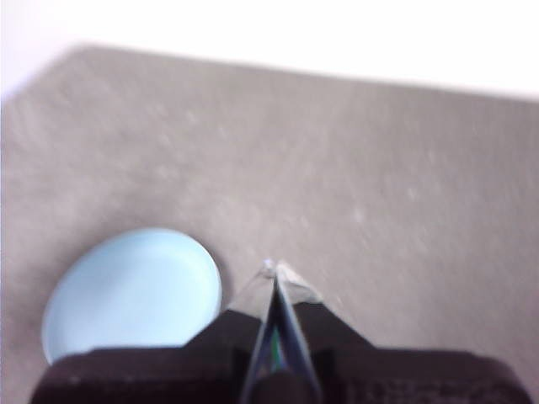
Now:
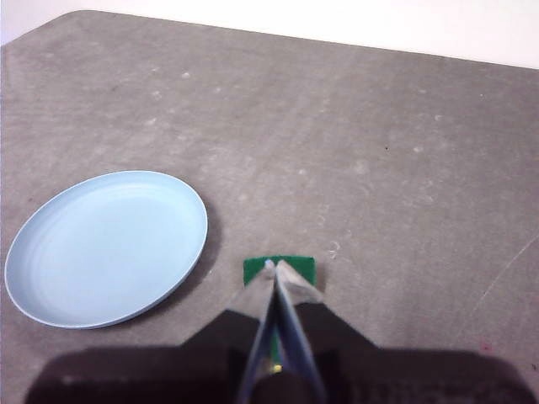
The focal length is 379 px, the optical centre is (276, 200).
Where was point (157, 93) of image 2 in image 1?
[165, 136]
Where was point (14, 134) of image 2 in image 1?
[36, 188]
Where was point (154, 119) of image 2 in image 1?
[164, 167]
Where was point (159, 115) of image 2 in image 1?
[169, 162]
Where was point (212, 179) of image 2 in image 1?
[221, 231]
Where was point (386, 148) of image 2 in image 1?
[382, 192]
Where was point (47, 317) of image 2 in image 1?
hidden
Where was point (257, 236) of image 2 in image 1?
hidden
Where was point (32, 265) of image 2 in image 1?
[66, 329]
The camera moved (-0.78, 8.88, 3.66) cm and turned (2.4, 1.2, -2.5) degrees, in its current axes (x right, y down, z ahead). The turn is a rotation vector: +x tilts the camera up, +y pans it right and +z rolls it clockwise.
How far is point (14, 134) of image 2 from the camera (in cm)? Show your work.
Same point in image 1: (36, 188)
Lens distortion: small
Corrected for the turn = (36, 188) rotated by (-2.4, -1.2, 2.5) degrees = (25, 193)
Parallax in y = 193 - 134 = 59 px
Pixels from centre = 193 - 200 = -7 px
Depth = (focal length * move down - pixels from centre * move ahead) / parallax = (379 * 8.88 - (-7) * 3.66) / 59 = (3365.52 - (-25.62)) / 59 = 3391.14 / 59 = 57.5 cm
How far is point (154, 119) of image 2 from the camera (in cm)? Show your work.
Same point in image 1: (164, 167)
Lens distortion: small
Corrected for the turn = (164, 167) rotated by (-2.4, -1.2, 2.5) degrees = (157, 178)
Parallax in y = 178 - 119 = 59 px
Pixels from centre = 178 - 200 = -22 px
Depth = (focal length * move down - pixels from centre * move ahead) / parallax = (379 * 8.88 - (-22) * 3.66) / 59 = (3365.52 - (-80.52)) / 59 = 3446.04 / 59 = 58.4 cm
